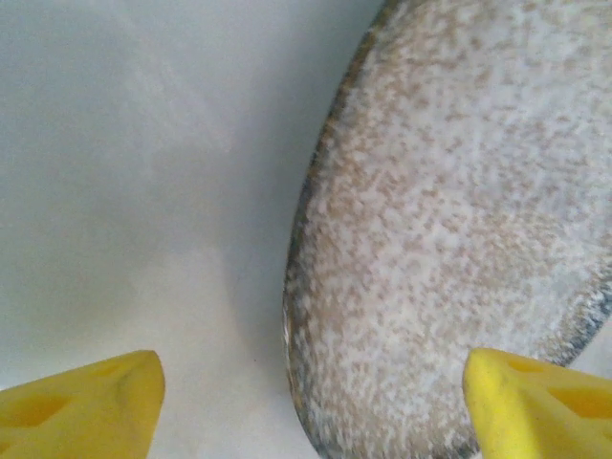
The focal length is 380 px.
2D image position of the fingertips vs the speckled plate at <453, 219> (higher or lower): lower
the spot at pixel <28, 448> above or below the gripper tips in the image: below
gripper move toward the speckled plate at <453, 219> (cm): right by 6, up by 1, forward by 7
